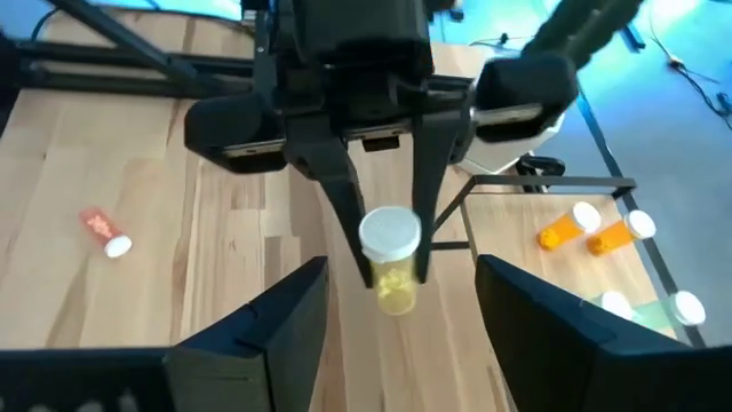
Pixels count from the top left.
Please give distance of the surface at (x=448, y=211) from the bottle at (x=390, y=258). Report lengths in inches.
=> 10.5 in
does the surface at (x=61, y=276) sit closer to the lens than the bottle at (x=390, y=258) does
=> No
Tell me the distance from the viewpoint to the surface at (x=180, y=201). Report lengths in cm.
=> 46.5 cm
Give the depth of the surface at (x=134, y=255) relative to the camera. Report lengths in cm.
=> 42.4 cm
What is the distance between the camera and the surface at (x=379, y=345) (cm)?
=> 44.1 cm
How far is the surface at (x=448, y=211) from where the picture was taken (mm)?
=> 413 mm
